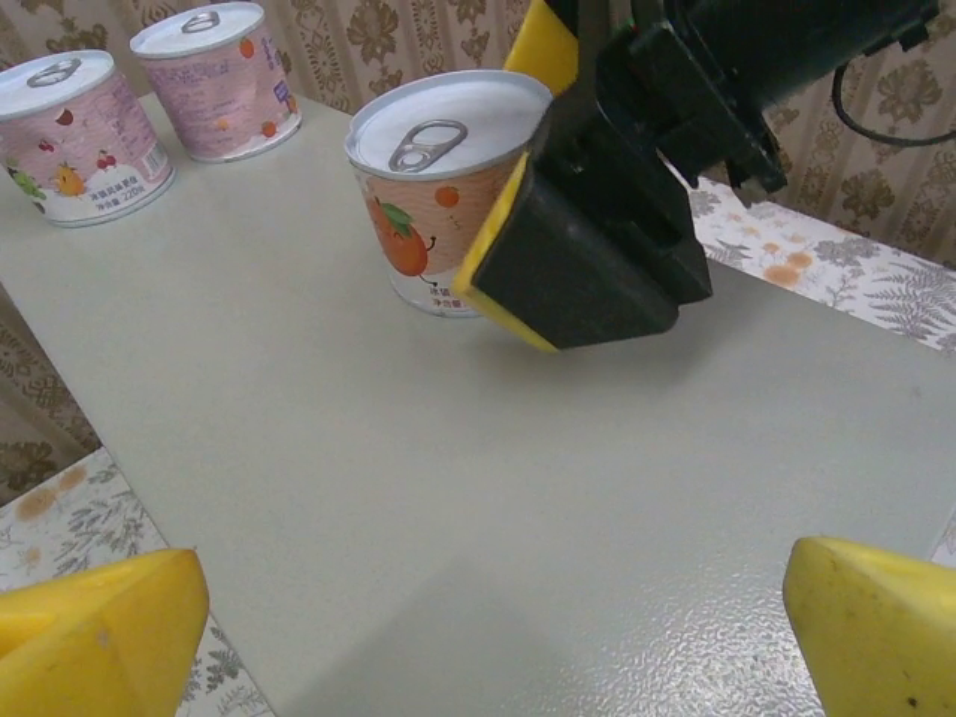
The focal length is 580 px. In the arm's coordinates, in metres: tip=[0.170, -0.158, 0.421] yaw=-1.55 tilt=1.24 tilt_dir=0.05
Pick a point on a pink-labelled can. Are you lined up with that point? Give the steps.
Pink-labelled can: pixel (211, 60)
Where the gripper would land if it went straight down: (523, 683)
Error right in the image ≈ -0.143 m
Error up in the image ≈ 0.285 m
Image right, in the arm's axes = (cos(yaw), sin(yaw)) = (cos(-1.55), sin(-1.55)) = (0.021, -1.000)
Image up, in the arm's axes = (-sin(yaw), cos(yaw)) = (1.000, 0.021)
Move = error right × image right + error up × image up = -0.143 × (0.021, -1.000) + 0.285 × (1.000, 0.021) = (0.282, 0.149) m
New position = tip + move = (0.170, -0.158) + (0.282, 0.149) = (0.452, -0.009) m
Length of the move = √(0.282² + 0.149²) = 0.319 m
Lined up (within 0.02 m)? 0.319 ≥ 0.02, so no
